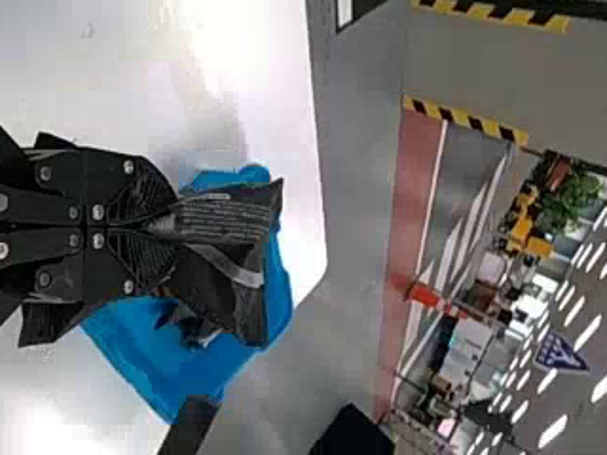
Of the two, the surface at (222, 361) and the surface at (404, 404), the farther is the surface at (404, 404).
Of the two, the surface at (131, 399) and the surface at (114, 25), the farther is the surface at (131, 399).
Of the two, the surface at (323, 427) and the surface at (448, 71), the farther is the surface at (323, 427).
Seen from the camera, the surface at (507, 359) lies at a depth of 25.6ft.
